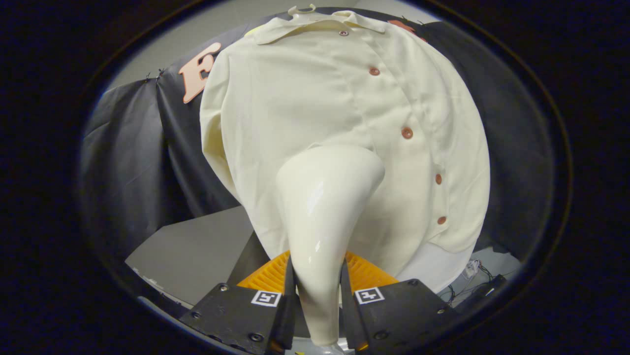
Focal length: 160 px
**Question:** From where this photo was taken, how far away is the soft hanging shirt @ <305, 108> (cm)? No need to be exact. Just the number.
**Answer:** 16

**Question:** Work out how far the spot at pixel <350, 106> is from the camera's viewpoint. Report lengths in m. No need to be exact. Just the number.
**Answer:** 0.16

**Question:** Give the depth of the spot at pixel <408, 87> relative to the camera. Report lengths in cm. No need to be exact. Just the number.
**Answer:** 15

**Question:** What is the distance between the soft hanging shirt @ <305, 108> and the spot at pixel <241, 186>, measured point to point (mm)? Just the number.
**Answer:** 129

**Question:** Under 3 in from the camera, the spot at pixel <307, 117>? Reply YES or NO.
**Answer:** NO.

